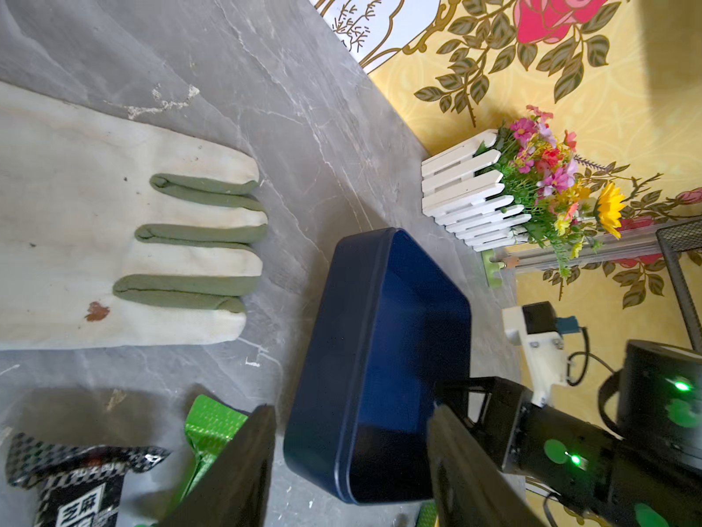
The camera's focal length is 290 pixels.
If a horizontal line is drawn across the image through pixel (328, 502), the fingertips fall above it.
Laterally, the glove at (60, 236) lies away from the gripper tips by 157 millimeters to the left.
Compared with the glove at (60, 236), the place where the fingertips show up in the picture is lower.
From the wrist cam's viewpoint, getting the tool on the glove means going up.
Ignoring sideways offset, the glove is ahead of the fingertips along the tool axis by 86 millimeters.
